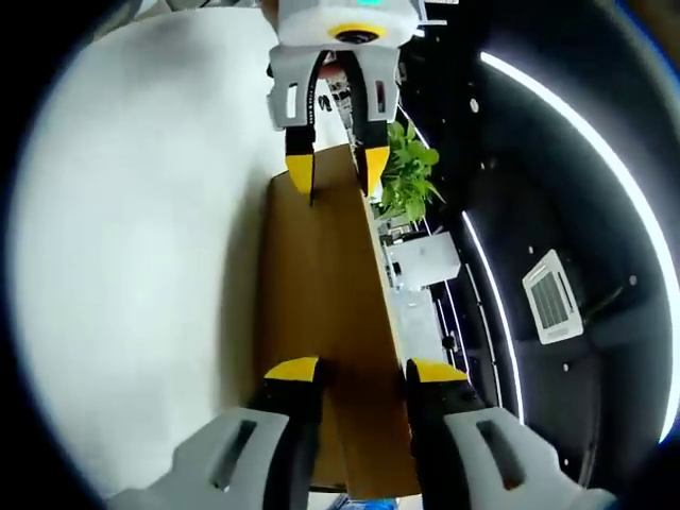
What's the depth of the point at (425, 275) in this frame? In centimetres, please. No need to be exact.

530

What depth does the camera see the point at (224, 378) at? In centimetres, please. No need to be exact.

11

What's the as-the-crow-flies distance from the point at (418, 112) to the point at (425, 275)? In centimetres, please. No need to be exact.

398

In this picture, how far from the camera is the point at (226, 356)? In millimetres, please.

119

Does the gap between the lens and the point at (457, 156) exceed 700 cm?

No.

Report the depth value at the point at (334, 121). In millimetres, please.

972

